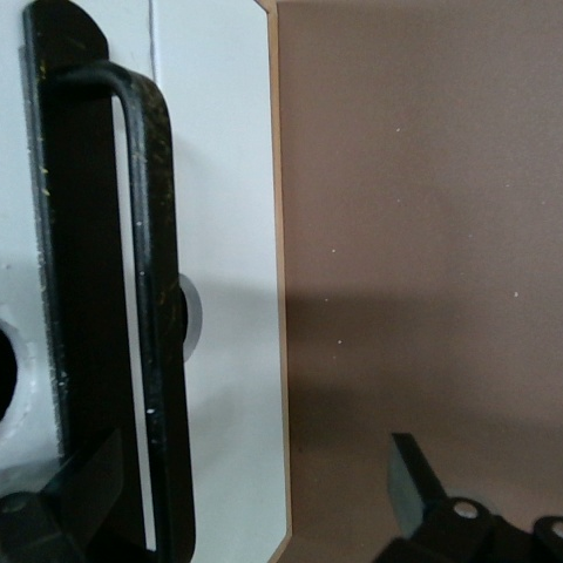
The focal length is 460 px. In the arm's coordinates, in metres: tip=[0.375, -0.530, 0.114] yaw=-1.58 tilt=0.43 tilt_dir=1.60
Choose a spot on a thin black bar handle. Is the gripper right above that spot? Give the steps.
Thin black bar handle: pixel (154, 293)
Spot straight below the gripper: (350, 370)
Error right in the picture: about -0.008 m
Error up in the picture: about 0.065 m
Picture right, in the arm's axes = (cos(yaw), sin(yaw)) = (cos(-1.58), sin(-1.58)) = (-0.009, -1.000)
Picture up, in the arm's axes = (-sin(yaw), cos(yaw)) = (1.000, -0.009)
Move = error right * picture right + error up * picture up = -0.008 * (-0.009, -1.000) + 0.065 * (1.000, -0.009) = (0.065, 0.007) m
Target = tip + move = (0.375, -0.530) + (0.065, 0.007) = (0.440, -0.523) m
Length of the move = sqrt(0.065^2 + 0.007^2) = 0.065 m
Lined up (within 0.02 m)? 0.065 >= 0.02, so no
